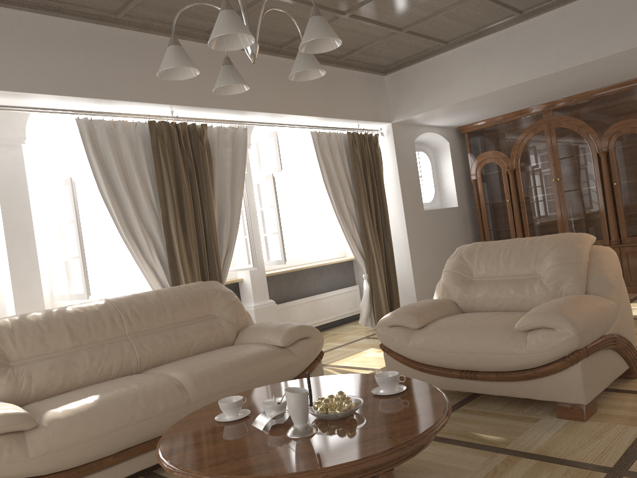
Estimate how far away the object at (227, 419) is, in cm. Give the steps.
Edges: (214, 419), (250, 411)
True size ≈ 15.4 cm
Apparent size = √((250 - 214)² + (419 - 411)²) = 37 px
Focal length ≈ 550 px
Distance = focal length · true size / apparent size = 550 · 15.4 / 37 = 228.9 cm
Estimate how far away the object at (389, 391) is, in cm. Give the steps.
Edges: (371, 392), (406, 388)
True size ≈ 15.1 cm
Apparent size = √((406 - 371)² + (392 - 388)²) = 35 px
Distance = focal length · true size / apparent size = 550 · 15.1 / 35 = 237.3 cm
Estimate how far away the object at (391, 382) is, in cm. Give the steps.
Edges: (375, 379), (405, 379)
True size ≈ 12.8 cm
Apparent size = 405 - 375 = 30 px
Distance = focal length · true size / apparent size = 550 · 12.8 / 30 = 234.7 cm
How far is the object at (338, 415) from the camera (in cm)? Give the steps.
Edges: (309, 414), (362, 398)
True size ≈ 21.5 cm
Apparent size = √((362 - 309)² + (414 - 398)²) = 55 px
Distance = focal length · true size / apparent size = 550 · 21.5 / 55 = 215.0 cm
